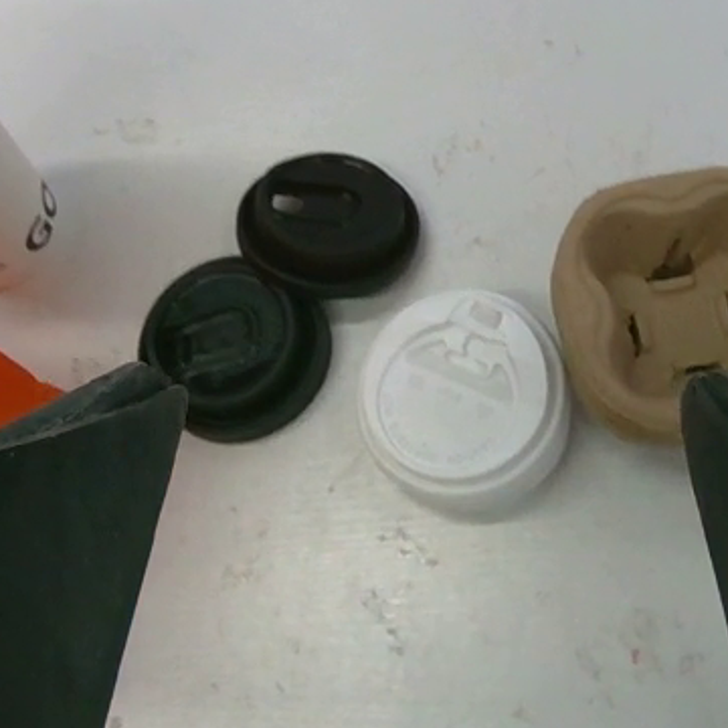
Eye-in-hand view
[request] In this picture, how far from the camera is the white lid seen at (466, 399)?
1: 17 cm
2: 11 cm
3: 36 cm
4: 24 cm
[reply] 3
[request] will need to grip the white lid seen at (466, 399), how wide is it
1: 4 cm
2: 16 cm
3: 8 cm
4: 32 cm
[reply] 3
